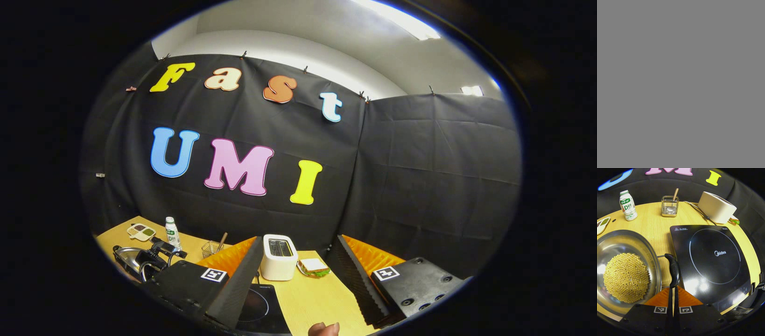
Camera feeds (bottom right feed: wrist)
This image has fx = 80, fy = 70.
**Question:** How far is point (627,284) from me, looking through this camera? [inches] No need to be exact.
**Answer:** About 6 inches

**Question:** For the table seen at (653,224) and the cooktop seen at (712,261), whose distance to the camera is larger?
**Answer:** The table

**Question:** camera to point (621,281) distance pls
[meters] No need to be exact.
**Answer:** About 0.15 meters

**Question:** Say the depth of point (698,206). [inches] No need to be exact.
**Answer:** About 17 inches

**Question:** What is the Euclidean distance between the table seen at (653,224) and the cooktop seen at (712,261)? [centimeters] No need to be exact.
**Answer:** About 28 centimeters

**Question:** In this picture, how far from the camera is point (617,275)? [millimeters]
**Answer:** About 160 millimeters

